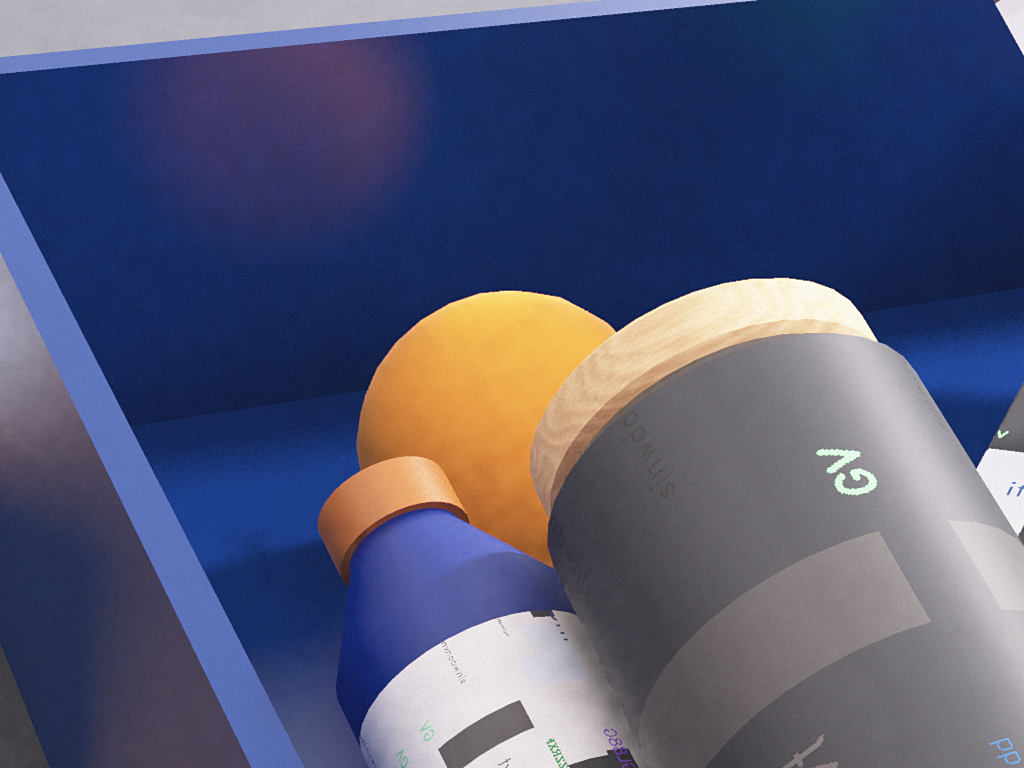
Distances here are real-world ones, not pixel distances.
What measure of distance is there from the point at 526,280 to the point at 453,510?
22.2 centimetres

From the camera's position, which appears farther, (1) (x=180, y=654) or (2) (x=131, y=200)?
(2) (x=131, y=200)

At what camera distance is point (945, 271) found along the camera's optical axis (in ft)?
2.680

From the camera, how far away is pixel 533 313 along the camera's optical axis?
633mm

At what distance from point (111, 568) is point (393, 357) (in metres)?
0.143

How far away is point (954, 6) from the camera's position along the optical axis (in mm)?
755

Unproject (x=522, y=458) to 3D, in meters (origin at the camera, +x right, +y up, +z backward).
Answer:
(0.003, -0.018, -0.615)

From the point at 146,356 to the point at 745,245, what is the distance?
0.191 meters

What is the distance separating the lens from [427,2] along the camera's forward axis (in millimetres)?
2601

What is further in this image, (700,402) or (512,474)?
(512,474)

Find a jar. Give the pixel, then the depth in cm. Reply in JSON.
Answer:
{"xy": [782, 542], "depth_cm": 43.8}

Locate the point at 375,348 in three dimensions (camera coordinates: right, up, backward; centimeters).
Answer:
(-4.0, 1.0, -73.8)

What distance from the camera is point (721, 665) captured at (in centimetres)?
43.5

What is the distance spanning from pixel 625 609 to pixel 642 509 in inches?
0.73

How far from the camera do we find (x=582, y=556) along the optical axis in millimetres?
470

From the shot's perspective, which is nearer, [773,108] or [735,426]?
[735,426]

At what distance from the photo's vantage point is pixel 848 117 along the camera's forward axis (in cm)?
76.2

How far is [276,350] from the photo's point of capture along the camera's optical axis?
2.373 feet
